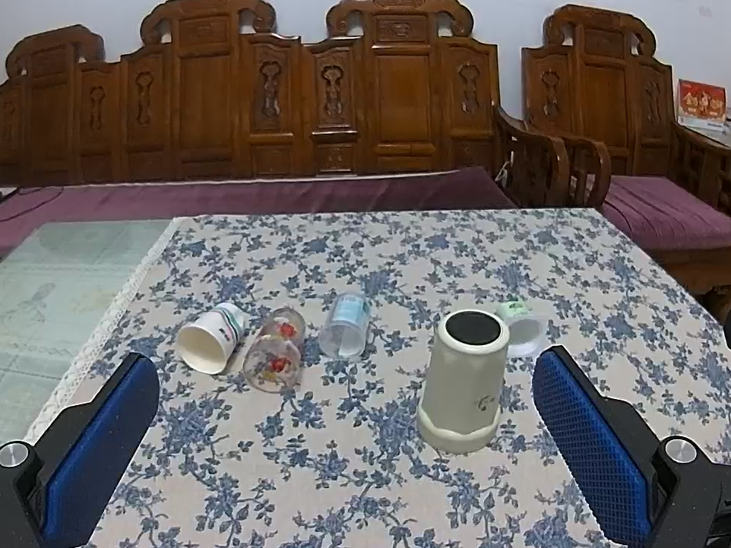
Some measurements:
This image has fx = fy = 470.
1. Viewed from the camera, which direction does the paper cup located at 212,335 move if it trades places with the cream cup located at 463,391: left or right?
right
2. If a box is put right beside the cream cup located at 463,391 on its left-hand side in the picture, is it horizontally closer to the paper cup located at 212,335 than the cream cup located at 463,391 is?
yes
3. After flipping this image so top swaps with bottom, is the small white tub located at 523,330 on the right or left?
right
